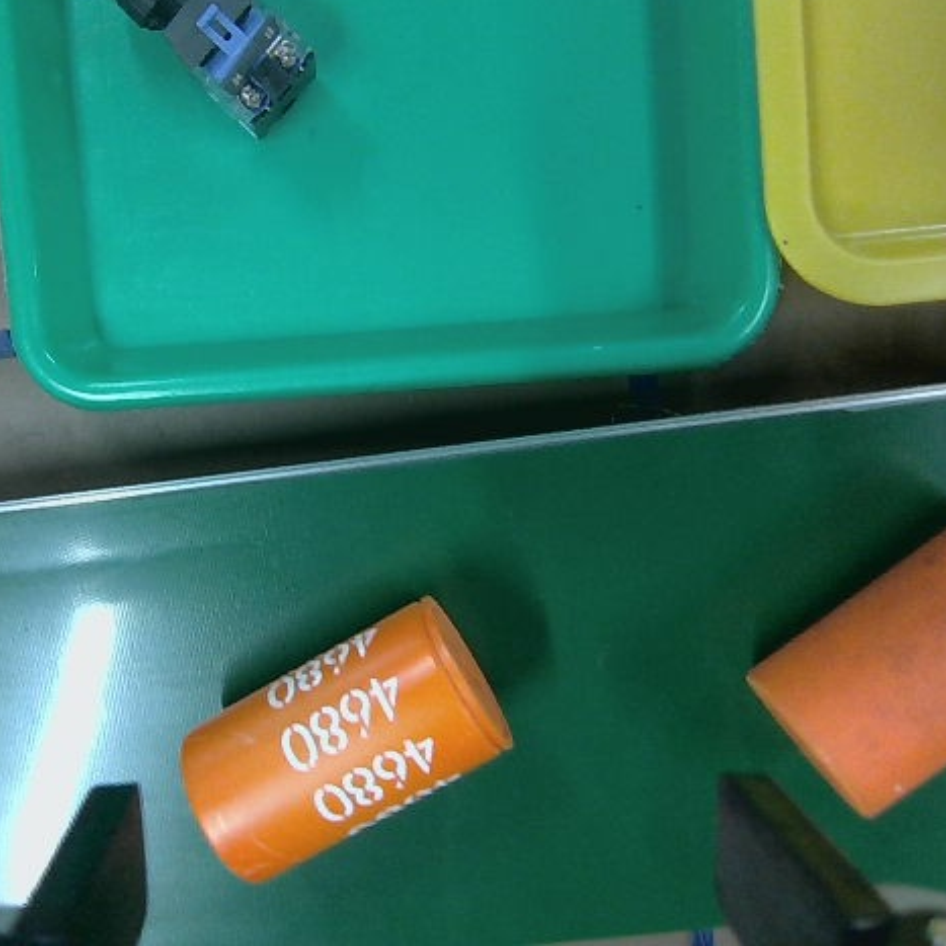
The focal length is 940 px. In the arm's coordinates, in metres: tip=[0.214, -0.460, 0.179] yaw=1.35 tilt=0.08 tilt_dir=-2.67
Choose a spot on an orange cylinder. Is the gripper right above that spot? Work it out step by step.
Orange cylinder: at (387, 714)
Spot straight below the gripper: (419, 671)
Gap right in the picture ≈ -0.009 m
Gap up in the picture ≈ -0.011 m
Picture right, in the arm's axes = (cos(yaw), sin(yaw)) = (cos(1.35), sin(1.35)) = (0.219, 0.976)
Picture up, in the arm's axes = (-sin(yaw), cos(yaw)) = (-0.976, 0.219)
Move = gap right · picture right + gap up · picture up = -0.009 · (0.219, 0.976) + (-0.011) · (-0.976, 0.219) = (0.009, -0.011) m
Goal = tip + move = (0.214, -0.460) + (0.009, -0.011) = (0.223, -0.471) m
Length of the move = √(0.009² + (-0.011)²) = 0.014 m
Lined up (within 0.02 m)? 0.014 < 0.02, so yes
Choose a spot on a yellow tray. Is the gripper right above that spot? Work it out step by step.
Yellow tray: at (880, 63)
Spot straight below the gripper: (419, 671)
Gap right in the picture ≈ 0.160 m
Gap up in the picture ≈ 0.179 m
Picture right, in the arm's axes = (cos(yaw), sin(yaw)) = (cos(1.35), sin(1.35)) = (0.219, 0.976)
Picture up, in the arm's axes = (-sin(yaw), cos(yaw)) = (-0.976, 0.219)
Move = gap right · picture right + gap up · picture up = 0.160 · (0.219, 0.976) + 0.179 · (-0.976, 0.219) = (-0.140, 0.195) m
Goal = tip + move = (0.214, -0.460) + (-0.140, 0.195) = (0.074, -0.265) m
Length of the move = √((-0.140)² + 0.195²) = 0.240 m
Lined up (within 0.02 m)? 0.240 ≥ 0.02, so no
